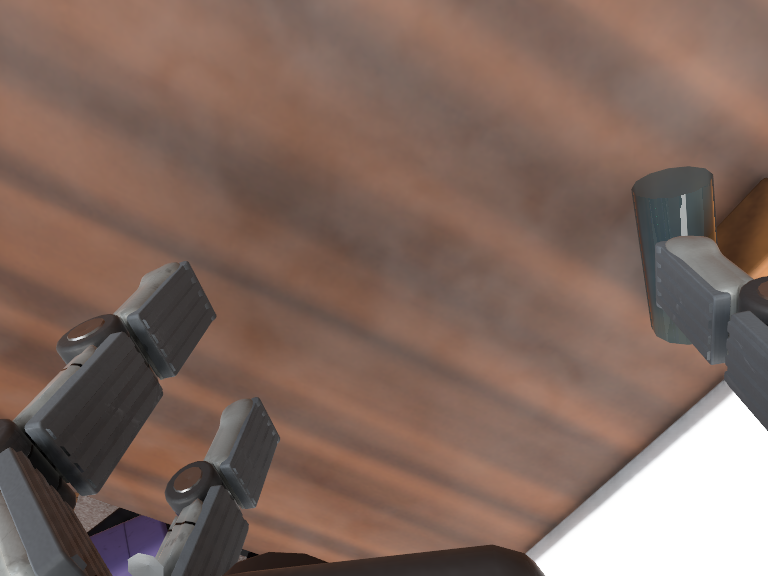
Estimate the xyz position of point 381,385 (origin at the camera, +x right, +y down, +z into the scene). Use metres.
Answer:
(-0.001, 0.042, 0.215)

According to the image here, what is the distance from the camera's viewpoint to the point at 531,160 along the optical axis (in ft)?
0.539

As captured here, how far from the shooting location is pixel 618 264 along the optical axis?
0.181 metres

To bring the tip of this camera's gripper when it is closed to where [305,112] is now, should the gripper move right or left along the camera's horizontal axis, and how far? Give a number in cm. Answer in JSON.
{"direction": "left", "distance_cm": 4.0}

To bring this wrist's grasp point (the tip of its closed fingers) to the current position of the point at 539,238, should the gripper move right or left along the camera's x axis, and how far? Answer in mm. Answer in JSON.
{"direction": "right", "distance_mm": 41}

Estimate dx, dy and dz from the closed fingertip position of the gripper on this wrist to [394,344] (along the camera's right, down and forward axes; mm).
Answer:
(-10, 14, 51)

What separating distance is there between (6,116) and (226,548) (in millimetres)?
154

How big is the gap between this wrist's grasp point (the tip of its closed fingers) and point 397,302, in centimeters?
4.2

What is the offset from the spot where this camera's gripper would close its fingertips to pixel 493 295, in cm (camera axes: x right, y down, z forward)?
(2.7, -0.6, 3.7)

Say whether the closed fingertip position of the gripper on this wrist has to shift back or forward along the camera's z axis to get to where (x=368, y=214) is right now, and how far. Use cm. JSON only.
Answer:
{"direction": "forward", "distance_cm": 2.3}

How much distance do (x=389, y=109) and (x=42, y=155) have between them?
0.120 m

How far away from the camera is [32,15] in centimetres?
15.0

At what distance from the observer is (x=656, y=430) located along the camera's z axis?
22.0 cm

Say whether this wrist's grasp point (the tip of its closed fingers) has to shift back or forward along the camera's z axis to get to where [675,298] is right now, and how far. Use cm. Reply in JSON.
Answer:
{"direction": "back", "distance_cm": 2.2}

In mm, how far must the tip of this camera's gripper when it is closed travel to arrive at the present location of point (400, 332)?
49

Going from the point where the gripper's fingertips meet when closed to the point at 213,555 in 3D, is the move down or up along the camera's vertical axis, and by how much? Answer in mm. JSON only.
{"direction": "down", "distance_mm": 60}

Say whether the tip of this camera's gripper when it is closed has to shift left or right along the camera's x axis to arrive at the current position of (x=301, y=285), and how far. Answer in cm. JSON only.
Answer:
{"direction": "left", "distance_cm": 4.6}

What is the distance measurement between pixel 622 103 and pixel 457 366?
0.370 feet

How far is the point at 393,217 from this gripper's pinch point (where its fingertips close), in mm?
43

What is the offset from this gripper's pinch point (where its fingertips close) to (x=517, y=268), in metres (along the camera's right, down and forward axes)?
(0.034, -0.016, 0.031)
